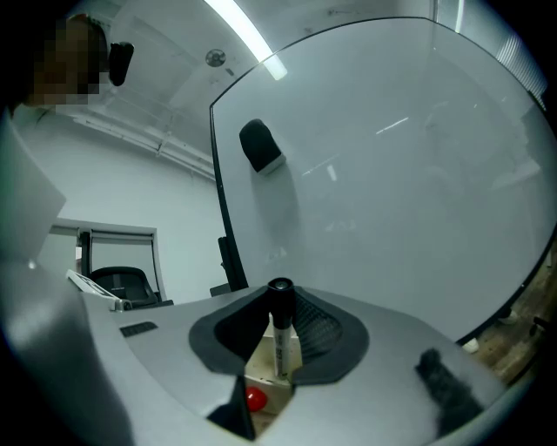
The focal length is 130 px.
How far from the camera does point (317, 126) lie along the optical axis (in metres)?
0.18

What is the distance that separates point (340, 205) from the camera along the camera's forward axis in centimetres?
16.1

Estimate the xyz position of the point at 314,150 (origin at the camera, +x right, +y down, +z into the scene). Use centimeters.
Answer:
(5.2, -11.1, 18.3)

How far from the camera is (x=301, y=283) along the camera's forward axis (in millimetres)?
177

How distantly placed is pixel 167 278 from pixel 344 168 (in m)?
1.70

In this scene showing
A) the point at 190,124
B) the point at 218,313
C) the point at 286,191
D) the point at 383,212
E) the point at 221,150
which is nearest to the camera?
the point at 218,313

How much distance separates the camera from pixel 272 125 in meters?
0.23

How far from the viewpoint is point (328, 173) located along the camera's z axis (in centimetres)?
17.2

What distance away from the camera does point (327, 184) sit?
17.1cm

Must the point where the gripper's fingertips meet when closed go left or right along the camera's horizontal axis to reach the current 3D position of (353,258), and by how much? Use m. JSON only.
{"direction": "right", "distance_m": 0.098}

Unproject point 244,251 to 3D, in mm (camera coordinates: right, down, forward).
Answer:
(-65, 52, 231)

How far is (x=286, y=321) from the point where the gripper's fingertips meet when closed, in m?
0.04

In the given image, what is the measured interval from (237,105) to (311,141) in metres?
0.30

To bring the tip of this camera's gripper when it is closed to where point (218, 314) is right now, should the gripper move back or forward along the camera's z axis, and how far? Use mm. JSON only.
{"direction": "back", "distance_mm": 47}

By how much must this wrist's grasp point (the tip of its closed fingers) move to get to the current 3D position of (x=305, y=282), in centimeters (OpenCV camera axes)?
(4.2, 3.2, 6.9)

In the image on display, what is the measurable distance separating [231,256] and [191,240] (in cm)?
167.2

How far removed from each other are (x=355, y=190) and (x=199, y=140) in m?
3.00

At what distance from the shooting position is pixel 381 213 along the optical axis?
5.37 inches

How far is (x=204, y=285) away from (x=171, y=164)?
1857mm

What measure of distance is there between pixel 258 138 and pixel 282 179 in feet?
0.26

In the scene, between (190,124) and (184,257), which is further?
(190,124)

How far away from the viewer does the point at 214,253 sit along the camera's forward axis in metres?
1.76

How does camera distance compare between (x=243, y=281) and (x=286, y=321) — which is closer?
(x=286, y=321)

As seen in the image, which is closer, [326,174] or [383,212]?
[383,212]

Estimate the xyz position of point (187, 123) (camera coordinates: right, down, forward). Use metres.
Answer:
(-1.610, -1.725, 1.663)

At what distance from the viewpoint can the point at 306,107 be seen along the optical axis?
194 millimetres

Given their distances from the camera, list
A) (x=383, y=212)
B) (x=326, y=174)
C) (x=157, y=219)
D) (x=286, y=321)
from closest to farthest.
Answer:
(x=286, y=321) → (x=383, y=212) → (x=326, y=174) → (x=157, y=219)
